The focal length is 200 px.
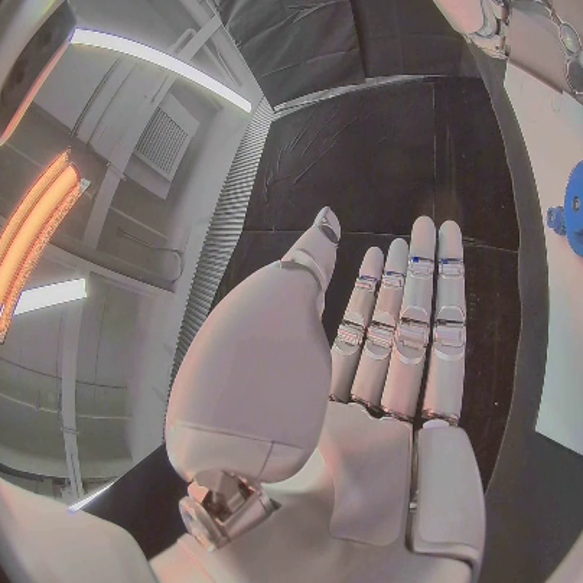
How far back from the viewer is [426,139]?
58.9cm

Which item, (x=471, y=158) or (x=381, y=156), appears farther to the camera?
(x=381, y=156)

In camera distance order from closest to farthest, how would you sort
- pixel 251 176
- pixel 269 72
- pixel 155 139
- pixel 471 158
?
pixel 471 158 → pixel 269 72 → pixel 251 176 → pixel 155 139

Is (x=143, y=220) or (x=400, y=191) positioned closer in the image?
(x=400, y=191)

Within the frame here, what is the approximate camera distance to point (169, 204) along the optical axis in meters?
1.890

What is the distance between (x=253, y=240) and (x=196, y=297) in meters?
0.679

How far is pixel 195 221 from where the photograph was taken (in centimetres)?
168.8

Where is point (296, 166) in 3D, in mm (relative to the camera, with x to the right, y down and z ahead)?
(20, -537, 970)

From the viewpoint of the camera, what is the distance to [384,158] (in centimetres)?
69.0

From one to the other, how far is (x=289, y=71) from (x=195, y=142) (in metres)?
1.568

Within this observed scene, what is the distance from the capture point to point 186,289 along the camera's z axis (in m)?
1.582

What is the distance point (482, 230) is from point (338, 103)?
2.970 ft

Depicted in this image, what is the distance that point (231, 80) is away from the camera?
5.908 feet

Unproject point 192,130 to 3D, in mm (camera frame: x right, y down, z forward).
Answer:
(-1174, -1470, 1834)

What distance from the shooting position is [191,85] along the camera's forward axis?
1577 mm

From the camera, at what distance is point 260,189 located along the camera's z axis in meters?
1.116

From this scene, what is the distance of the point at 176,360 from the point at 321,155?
1630 mm

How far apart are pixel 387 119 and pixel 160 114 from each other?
212.6 centimetres

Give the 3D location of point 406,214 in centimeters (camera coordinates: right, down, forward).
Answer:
(41.3, -22.6, 61.1)

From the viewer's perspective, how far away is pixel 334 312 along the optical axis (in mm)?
705

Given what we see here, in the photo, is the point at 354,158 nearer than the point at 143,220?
Yes

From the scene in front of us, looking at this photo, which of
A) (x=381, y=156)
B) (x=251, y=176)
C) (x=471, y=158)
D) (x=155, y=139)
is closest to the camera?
(x=471, y=158)

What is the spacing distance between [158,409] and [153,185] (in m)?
1.811
